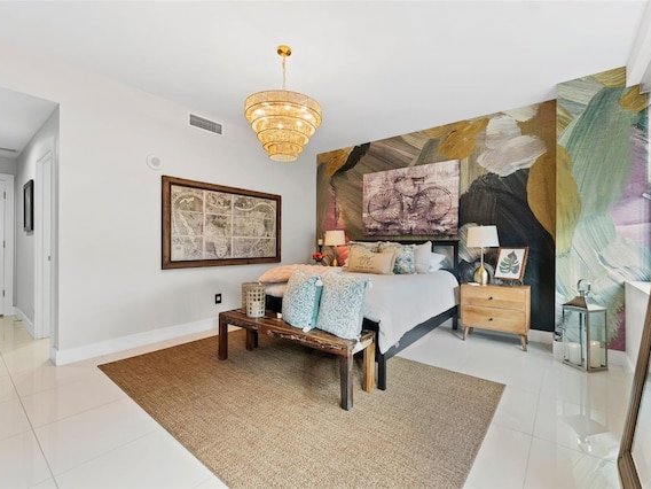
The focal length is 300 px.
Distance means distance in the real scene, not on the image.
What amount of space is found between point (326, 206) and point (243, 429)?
4.04m

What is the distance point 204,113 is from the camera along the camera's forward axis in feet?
12.5

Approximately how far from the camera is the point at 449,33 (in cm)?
227

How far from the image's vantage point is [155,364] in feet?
9.17

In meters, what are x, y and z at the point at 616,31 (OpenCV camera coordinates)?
(2.19, -1.60, 2.17)

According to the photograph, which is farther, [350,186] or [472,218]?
[350,186]

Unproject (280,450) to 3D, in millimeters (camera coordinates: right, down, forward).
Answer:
(-237, 1101, 1629)

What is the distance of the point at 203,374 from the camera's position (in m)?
2.57

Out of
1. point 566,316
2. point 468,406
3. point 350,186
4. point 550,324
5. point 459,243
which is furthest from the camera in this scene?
point 350,186

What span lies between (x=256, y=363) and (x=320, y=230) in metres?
3.07

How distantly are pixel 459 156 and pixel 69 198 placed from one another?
168 inches

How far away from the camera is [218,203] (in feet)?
13.1

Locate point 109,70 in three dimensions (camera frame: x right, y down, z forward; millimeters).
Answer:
(-2032, -1642, 2949)

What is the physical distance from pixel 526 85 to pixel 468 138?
90 cm

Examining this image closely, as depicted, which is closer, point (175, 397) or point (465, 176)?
point (175, 397)

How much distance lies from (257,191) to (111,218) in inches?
73.4

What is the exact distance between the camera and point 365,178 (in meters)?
4.78

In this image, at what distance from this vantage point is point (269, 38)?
2.39 meters

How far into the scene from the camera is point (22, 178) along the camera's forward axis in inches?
175

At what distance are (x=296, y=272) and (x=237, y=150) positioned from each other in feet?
8.00

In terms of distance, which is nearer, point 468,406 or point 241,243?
point 468,406

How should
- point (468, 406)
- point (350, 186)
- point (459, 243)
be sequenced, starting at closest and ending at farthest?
point (468, 406), point (459, 243), point (350, 186)

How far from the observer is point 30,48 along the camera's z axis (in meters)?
2.66
